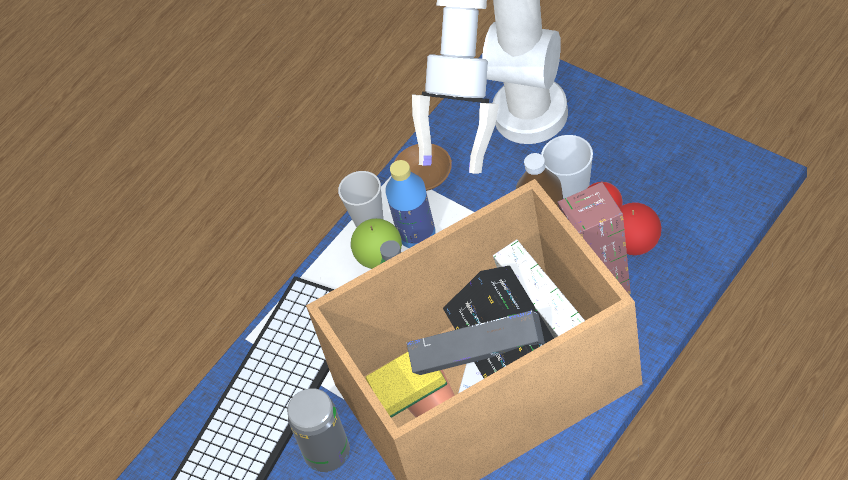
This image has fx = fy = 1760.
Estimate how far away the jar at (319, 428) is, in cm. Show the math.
Real size ~ 6.6 cm
Edges: (296, 439), (340, 420)
Size in pixels = sqrt((340 - 296)**2 + (439 - 420)**2) = 48 px
Depth = focal length * real size / size in pixels = 1760 * 6.6 / 48 = 242.0 cm
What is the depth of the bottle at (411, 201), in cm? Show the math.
Real size ~ 5.8 cm
Edges: (390, 207), (427, 198)
Size in pixels = sqrt((427 - 390)**2 + (207 - 198)**2) = 38 px
Depth = focal length * real size / size in pixels = 1760 * 5.8 / 38 = 268.6 cm
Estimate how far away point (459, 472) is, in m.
2.486
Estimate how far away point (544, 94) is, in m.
2.829
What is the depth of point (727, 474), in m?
3.358
